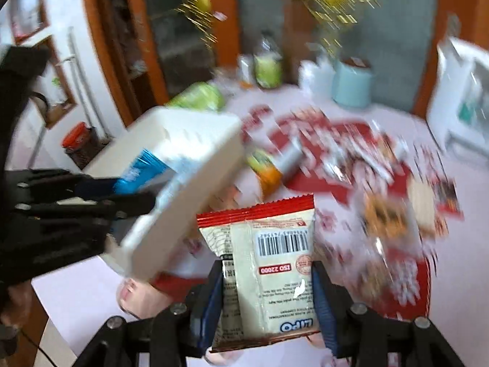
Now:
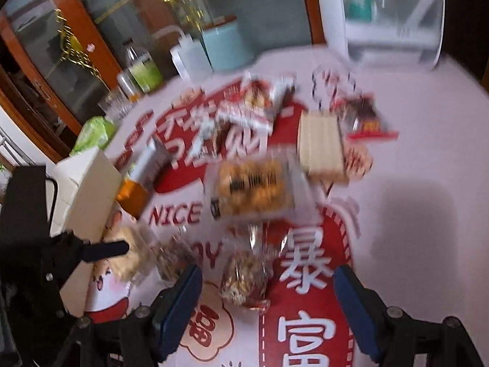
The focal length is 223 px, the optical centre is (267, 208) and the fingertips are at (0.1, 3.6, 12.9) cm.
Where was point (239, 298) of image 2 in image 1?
[373, 293]
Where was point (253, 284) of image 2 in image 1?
[383, 286]
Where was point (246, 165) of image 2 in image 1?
[385, 203]
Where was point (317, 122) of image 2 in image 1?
[422, 188]
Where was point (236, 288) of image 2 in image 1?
[372, 286]
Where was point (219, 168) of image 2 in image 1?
[365, 196]
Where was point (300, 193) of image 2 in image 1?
[415, 236]
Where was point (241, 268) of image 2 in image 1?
[378, 274]
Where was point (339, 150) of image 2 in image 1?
[433, 215]
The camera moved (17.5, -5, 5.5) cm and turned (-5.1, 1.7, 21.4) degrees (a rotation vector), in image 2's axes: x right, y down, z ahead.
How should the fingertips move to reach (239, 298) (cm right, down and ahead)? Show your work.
In image 1: (373, 293)
Lens distortion: too large to triangulate
Depth by eye ≈ 19.3 cm
Right of the camera ≈ -2.6 cm
Down from the camera ≈ 8.3 cm
Offset = (right, down, depth) − fingertips = (-2.6, 8.3, 19.3) − (0.1, 3.6, 12.9) = (-2.7, 4.7, 6.4) cm
Would the fingertips close on that exact spot? no
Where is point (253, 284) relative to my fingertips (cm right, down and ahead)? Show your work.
In image 1: (383, 286)
Lens distortion: too large to triangulate
Depth by eye ≈ 19.7 cm
Right of the camera ≈ -1.3 cm
Down from the camera ≈ 7.1 cm
Offset = (right, down, depth) − fingertips = (-1.3, 7.1, 19.7) − (0.1, 3.6, 12.9) = (-1.4, 3.5, 6.8) cm
Would the fingertips close on that exact spot? no
